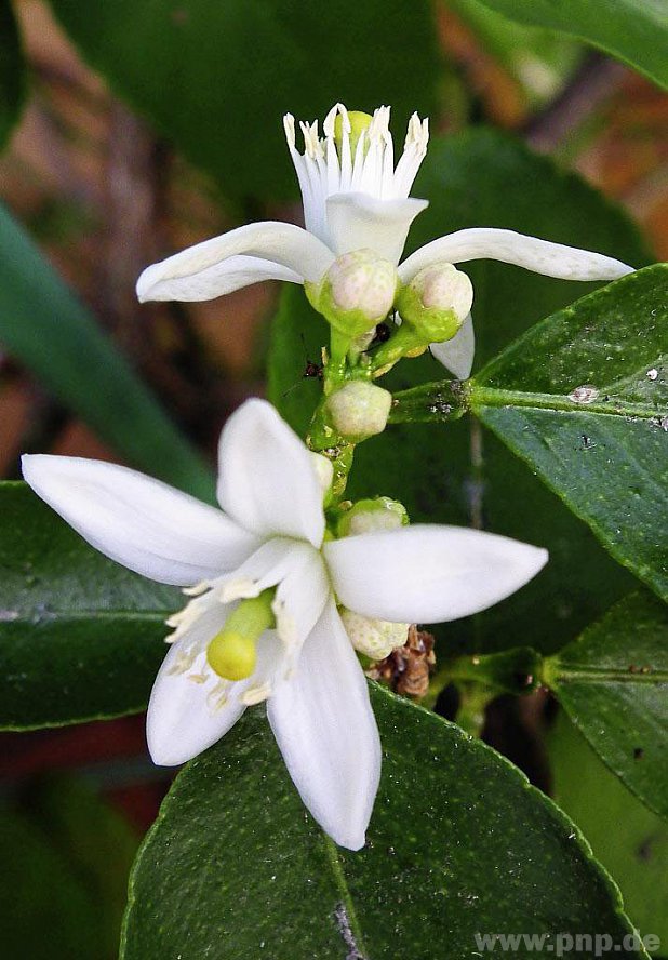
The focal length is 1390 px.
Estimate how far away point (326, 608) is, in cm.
8.9
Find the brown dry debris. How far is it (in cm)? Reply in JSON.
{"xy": [408, 665], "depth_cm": 10.4}
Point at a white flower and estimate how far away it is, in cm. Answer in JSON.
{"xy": [304, 599], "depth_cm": 8.6}
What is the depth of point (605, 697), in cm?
10.7
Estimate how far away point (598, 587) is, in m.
0.125
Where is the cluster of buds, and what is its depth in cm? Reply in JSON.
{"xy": [360, 319], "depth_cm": 9.0}
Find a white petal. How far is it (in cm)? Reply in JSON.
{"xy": [330, 733], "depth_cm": 8.7}
